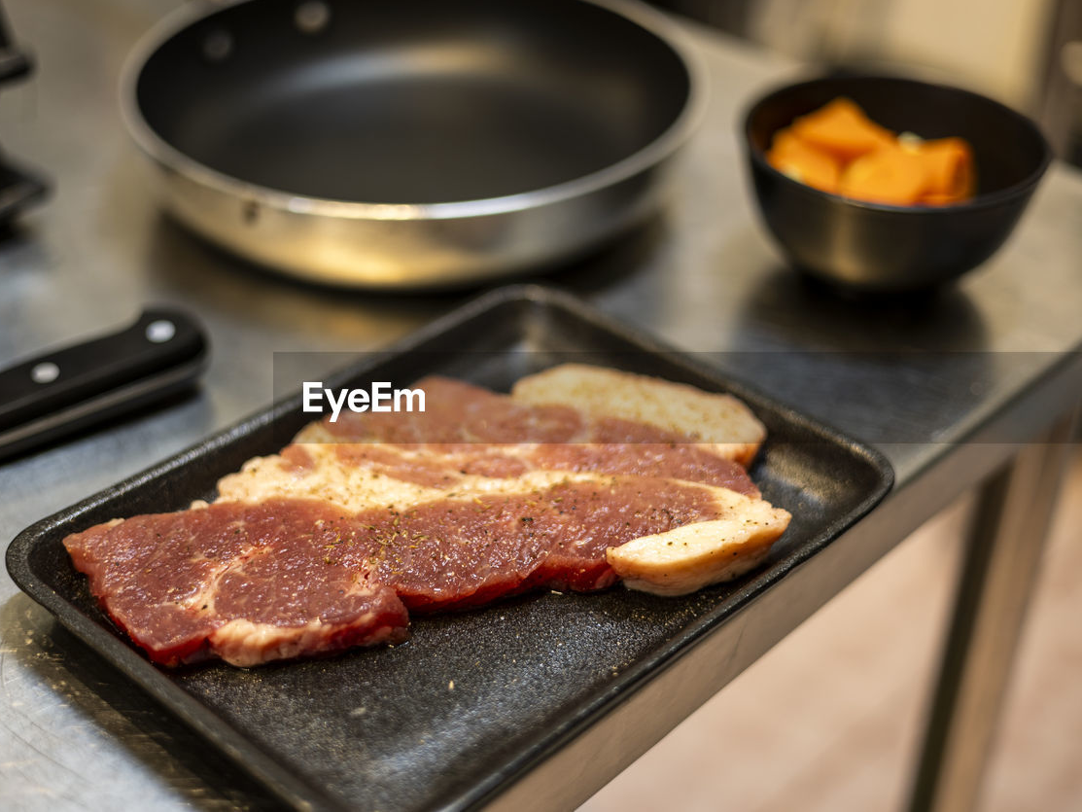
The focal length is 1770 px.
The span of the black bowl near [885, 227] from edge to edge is 125 mm.
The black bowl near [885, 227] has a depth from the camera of 753 mm.
